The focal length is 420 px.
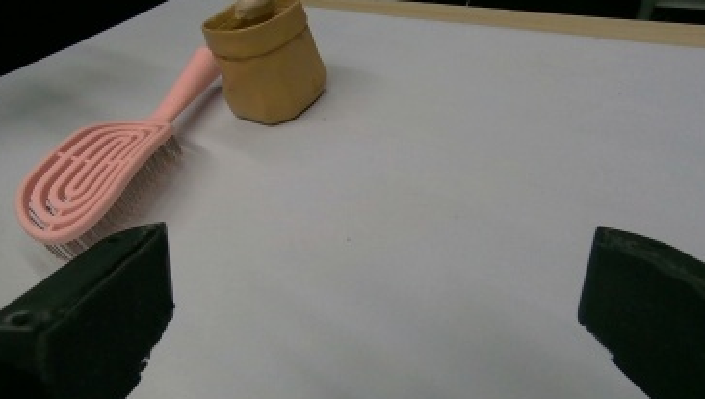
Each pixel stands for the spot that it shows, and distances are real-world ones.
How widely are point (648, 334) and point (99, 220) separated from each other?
26.1 centimetres

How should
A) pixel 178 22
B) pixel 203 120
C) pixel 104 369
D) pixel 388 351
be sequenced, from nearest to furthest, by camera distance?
pixel 104 369 < pixel 388 351 < pixel 203 120 < pixel 178 22

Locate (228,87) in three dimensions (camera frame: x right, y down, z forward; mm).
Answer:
(-96, -87, 321)

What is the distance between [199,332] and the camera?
7.91 inches

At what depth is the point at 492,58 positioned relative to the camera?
0.360m

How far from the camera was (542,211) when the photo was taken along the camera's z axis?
0.229 meters

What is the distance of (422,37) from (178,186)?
0.270 metres

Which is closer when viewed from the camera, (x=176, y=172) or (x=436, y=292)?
(x=436, y=292)

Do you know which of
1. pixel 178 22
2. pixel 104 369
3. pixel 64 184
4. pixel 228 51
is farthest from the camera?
pixel 178 22

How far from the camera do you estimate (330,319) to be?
0.197 m

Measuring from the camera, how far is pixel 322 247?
9.07 inches

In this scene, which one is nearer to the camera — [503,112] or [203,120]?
[503,112]

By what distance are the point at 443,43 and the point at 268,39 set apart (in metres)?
0.182

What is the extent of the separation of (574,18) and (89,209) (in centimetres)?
47.7

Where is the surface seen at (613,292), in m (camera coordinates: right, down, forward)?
(0.050, 0.018, 0.082)

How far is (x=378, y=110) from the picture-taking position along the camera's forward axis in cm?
32.4

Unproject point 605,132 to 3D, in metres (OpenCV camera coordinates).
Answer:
(0.159, -0.042, 0.270)

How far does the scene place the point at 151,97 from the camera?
402mm

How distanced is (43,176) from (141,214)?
0.065 m

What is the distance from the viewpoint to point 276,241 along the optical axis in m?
0.238

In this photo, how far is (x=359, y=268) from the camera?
8.52 inches

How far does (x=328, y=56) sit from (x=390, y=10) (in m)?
0.181

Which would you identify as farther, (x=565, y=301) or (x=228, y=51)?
(x=228, y=51)
